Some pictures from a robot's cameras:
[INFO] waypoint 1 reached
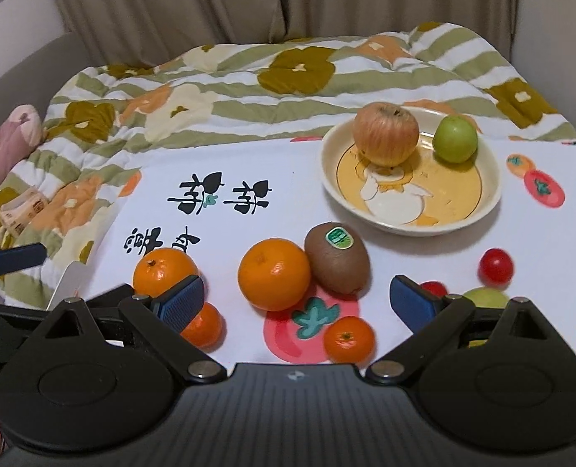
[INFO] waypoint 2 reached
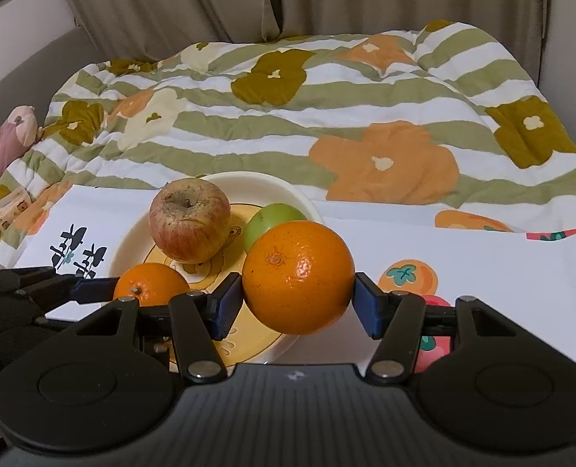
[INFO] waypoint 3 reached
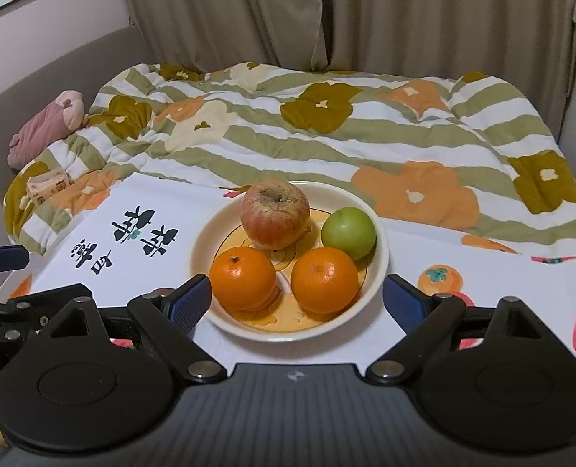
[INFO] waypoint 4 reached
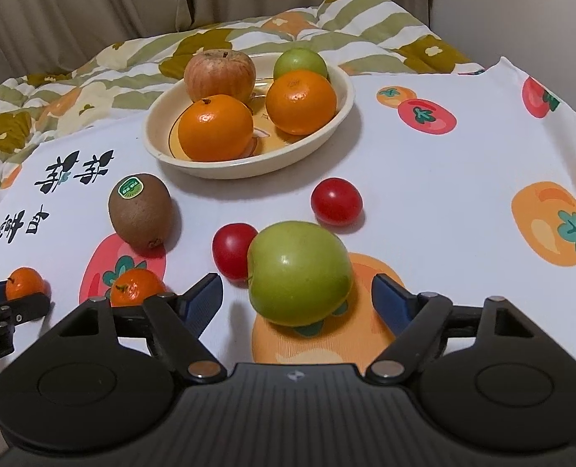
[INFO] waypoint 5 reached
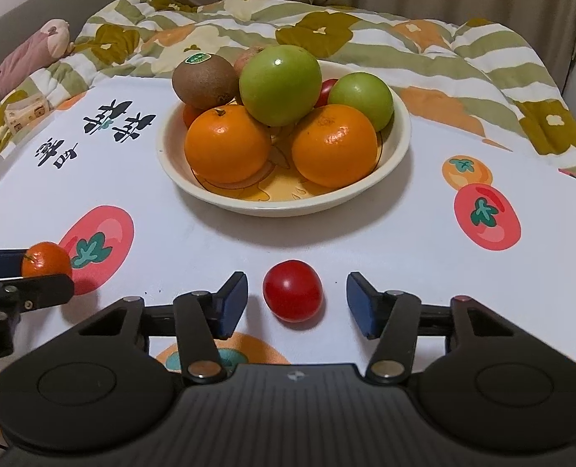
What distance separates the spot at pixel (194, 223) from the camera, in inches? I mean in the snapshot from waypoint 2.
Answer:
9.0 inches.
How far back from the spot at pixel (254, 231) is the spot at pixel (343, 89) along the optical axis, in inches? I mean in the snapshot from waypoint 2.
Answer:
17.2 inches.
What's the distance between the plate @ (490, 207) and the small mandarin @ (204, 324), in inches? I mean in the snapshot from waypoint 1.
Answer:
10.3 inches.
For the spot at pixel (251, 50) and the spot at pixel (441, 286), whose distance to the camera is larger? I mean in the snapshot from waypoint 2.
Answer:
The spot at pixel (251, 50).
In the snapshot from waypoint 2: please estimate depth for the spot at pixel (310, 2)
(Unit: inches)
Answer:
37.1 inches.
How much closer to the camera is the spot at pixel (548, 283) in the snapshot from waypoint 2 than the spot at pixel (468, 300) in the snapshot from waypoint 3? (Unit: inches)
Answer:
3.0 inches.
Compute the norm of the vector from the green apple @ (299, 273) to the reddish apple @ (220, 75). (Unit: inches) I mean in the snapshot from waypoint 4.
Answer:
8.3 inches.
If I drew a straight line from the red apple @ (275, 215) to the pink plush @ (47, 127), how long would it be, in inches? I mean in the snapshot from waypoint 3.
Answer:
45.2 inches.
